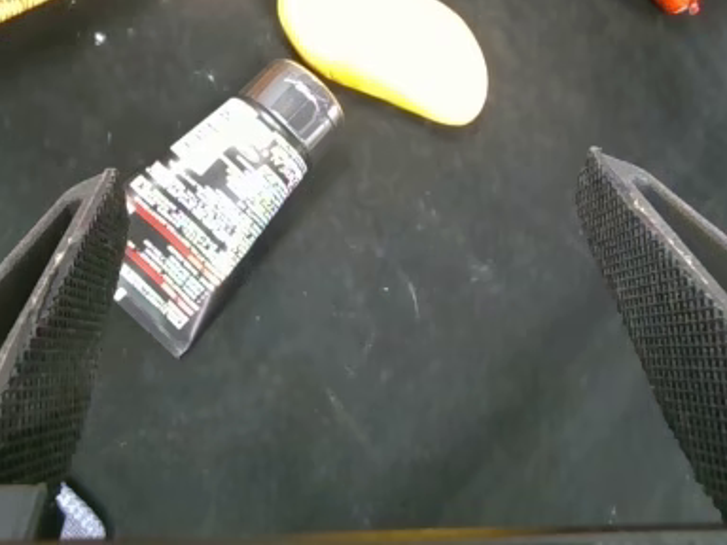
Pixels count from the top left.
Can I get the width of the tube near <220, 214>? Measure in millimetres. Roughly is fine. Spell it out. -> fifty-three millimetres
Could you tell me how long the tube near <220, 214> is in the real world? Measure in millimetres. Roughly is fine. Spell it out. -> one hundred thirty millimetres
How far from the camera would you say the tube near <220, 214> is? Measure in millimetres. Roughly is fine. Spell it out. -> two hundred sixty-one millimetres
